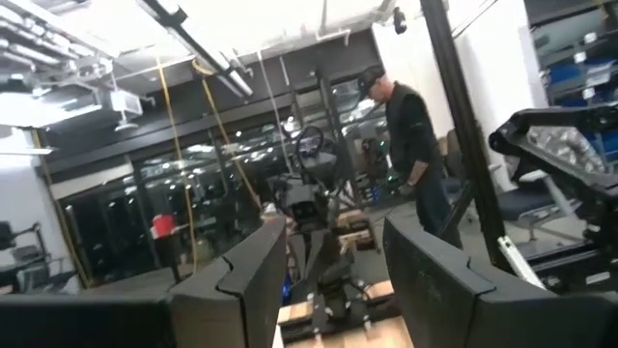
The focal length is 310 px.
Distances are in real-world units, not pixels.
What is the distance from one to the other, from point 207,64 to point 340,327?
2.938 meters

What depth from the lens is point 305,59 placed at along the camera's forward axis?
15.876 ft

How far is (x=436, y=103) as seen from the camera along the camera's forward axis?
4579mm

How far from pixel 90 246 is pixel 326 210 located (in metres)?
5.025

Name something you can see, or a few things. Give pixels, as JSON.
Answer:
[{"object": "table", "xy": [372, 334]}]

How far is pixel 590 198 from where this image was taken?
2.198ft

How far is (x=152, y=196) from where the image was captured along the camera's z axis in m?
4.468

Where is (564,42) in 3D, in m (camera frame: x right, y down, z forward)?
(3.565, -1.898, 4.352)

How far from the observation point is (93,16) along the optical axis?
2.865 m

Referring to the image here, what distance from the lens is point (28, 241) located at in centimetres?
368.4

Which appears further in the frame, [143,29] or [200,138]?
[200,138]

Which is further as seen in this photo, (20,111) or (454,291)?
(20,111)

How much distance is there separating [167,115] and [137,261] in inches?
83.90

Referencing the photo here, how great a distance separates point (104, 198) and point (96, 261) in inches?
34.71

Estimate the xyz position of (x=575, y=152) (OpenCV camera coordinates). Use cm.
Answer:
(168.5, -15.9, 197.3)

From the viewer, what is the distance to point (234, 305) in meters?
0.054

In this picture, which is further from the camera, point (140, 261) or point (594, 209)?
point (140, 261)

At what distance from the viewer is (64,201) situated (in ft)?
14.169
